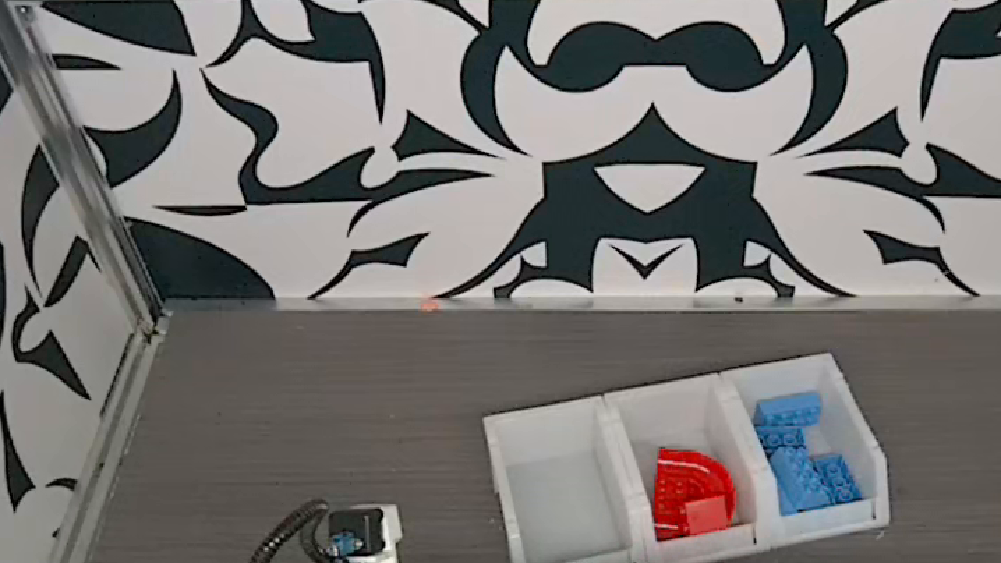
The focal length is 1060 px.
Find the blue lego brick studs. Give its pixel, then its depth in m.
(777, 421), 1.104 m
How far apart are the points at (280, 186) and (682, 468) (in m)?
0.534
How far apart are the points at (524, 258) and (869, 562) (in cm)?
52.4
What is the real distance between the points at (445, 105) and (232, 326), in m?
0.379
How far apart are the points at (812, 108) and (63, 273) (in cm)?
80.3
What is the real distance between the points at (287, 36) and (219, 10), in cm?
6.5
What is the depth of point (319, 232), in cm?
120.4
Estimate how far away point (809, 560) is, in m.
1.019
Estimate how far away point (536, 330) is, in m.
1.248
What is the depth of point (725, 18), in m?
1.017
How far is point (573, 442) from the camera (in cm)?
106.2
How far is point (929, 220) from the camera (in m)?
1.211
